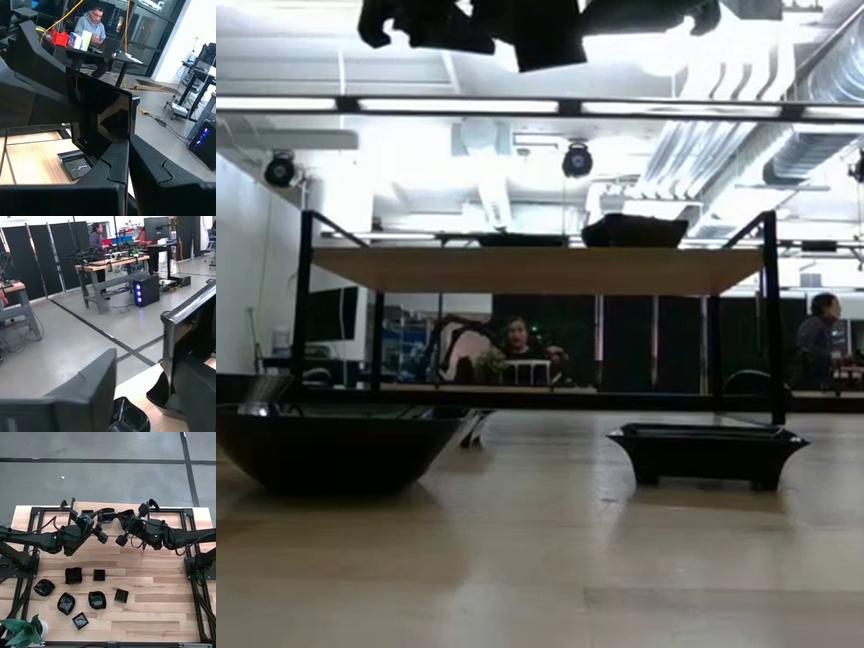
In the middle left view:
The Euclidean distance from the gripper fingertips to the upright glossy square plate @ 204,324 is 0.04 metres.
